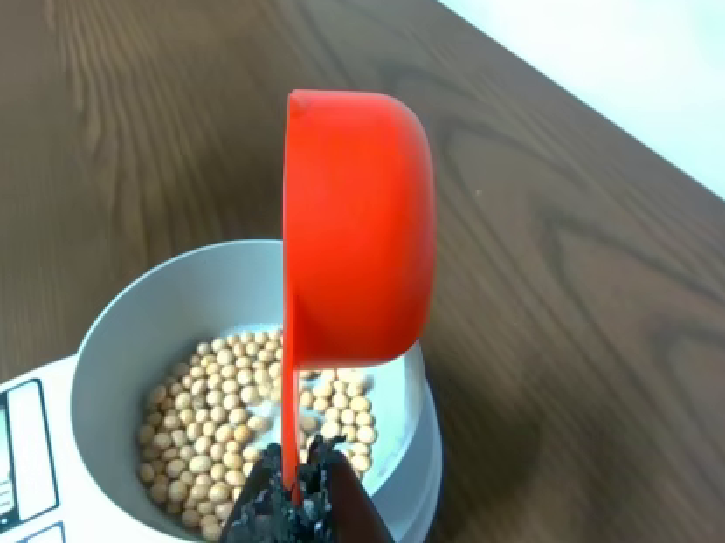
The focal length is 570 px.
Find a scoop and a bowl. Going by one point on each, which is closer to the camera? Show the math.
Scoop: pixel (357, 171), depth ~ 11.0 cm
Bowl: pixel (207, 295), depth ~ 23.7 cm
Comparison: 11.0 < 23.7
Closer: scoop
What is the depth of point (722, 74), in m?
0.323
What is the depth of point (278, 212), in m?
0.367
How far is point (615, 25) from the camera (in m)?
0.376
